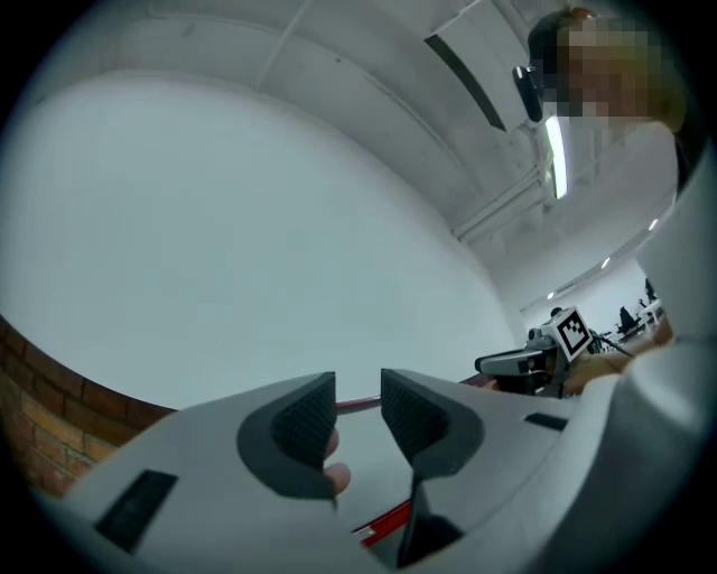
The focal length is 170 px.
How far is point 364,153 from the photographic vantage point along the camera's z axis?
45.46 inches

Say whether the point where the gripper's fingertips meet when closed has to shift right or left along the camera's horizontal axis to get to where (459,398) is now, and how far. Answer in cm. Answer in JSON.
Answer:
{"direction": "right", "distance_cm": 3.8}

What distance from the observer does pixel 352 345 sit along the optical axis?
0.348 m

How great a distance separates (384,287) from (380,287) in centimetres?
2.0

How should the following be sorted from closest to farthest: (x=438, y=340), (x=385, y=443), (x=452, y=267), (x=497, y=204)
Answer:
(x=385, y=443) < (x=438, y=340) < (x=452, y=267) < (x=497, y=204)

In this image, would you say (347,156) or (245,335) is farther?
(347,156)

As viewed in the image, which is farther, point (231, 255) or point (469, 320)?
point (469, 320)

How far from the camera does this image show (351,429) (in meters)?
0.240

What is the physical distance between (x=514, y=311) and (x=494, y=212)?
1.928 metres

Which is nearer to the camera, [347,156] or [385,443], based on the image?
[385,443]

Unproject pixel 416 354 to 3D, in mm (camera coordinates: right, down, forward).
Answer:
(168, 198, 460)

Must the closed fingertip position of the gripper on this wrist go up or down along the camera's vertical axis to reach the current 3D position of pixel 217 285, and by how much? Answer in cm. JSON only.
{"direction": "up", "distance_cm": 5.6}

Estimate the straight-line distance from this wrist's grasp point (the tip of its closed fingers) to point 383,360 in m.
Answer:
0.300

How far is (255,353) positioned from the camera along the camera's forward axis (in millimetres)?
232

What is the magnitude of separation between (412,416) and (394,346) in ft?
1.199

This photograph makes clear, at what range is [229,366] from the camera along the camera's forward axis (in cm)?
19.9

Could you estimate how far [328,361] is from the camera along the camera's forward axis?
30.0 cm

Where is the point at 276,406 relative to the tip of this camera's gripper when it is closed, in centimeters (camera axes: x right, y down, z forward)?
(-4.5, 0.1, -4.7)

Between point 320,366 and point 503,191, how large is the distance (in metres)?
2.829

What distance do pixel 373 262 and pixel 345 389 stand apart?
0.368m

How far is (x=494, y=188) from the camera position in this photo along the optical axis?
1659 mm

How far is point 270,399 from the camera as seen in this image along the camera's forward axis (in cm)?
6.8

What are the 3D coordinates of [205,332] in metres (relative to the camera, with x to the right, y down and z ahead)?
(-0.229, 0.068, 0.197)

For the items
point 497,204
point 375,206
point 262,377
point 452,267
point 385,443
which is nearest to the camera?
point 262,377

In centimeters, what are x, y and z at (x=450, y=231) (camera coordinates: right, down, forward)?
(103.9, -62.8, 172.0)

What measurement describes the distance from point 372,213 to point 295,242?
43.7cm

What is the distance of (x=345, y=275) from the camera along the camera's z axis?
429mm
